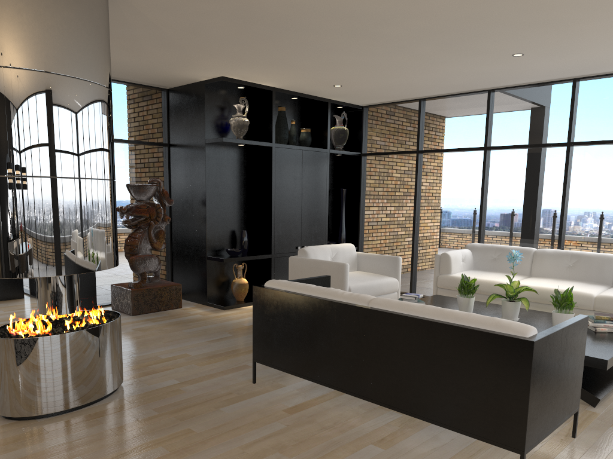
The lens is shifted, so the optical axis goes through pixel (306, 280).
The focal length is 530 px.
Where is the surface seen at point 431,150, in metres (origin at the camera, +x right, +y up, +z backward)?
(1.69, 1.75, -7.14)

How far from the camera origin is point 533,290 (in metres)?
4.52

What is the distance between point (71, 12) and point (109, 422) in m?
2.46

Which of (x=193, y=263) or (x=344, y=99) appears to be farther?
(x=344, y=99)

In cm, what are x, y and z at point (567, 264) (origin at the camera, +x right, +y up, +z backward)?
(286, 17, -580)

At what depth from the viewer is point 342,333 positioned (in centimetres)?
330

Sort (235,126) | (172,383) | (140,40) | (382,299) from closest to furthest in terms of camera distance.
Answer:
(382,299) → (172,383) → (140,40) → (235,126)

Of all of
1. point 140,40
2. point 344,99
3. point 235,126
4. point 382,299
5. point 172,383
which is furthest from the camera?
point 344,99

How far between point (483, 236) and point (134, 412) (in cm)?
501

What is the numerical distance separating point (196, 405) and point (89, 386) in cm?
70

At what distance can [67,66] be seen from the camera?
3116mm

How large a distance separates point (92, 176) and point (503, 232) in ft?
16.5

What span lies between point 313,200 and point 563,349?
4.95 metres

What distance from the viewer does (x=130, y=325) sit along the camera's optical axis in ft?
18.5

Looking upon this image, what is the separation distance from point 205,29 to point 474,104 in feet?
12.5

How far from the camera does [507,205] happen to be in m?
6.56

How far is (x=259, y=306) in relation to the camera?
151 inches

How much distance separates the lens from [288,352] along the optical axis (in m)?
3.66

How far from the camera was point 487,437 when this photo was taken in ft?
8.80

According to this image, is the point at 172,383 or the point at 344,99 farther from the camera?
the point at 344,99

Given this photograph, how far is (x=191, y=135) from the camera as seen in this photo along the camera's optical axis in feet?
21.5

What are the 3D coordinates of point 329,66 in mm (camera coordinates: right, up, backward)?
(239, 2221, -5476)

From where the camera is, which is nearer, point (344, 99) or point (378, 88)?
point (378, 88)
